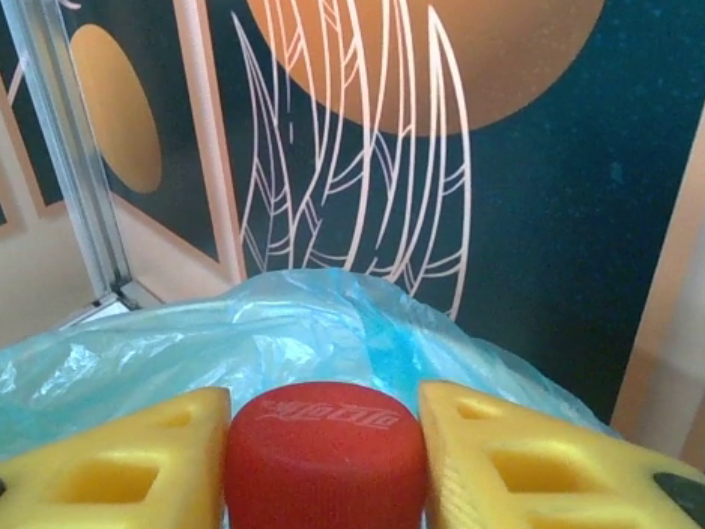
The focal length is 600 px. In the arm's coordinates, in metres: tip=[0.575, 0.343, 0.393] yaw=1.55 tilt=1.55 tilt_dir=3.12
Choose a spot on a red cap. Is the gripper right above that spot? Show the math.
Red cap: at (325, 475)
Going straight down, the gripper lands at: (322, 416)
Error right in the image: about 0.000 m
Error up in the image: about -0.017 m
Image right, in the arm's axes = (cos(yaw), sin(yaw)) = (cos(1.55), sin(1.55)) = (0.021, 1.000)
Image up, in the arm's axes = (-sin(yaw), cos(yaw)) = (-1.000, 0.021)
Move = error right * image right + error up * image up = 0.000 * (0.021, 1.000) + (-0.017) * (-1.000, 0.021) = (0.017, 0.000) m
New position = tip + move = (0.575, 0.343) + (0.017, 0.000) = (0.592, 0.343) m
Distance to move = sqrt(0.017^2 + 0.000^2) = 0.017 m
Lined up (within 0.02 m)? 0.017 < 0.02, so yes
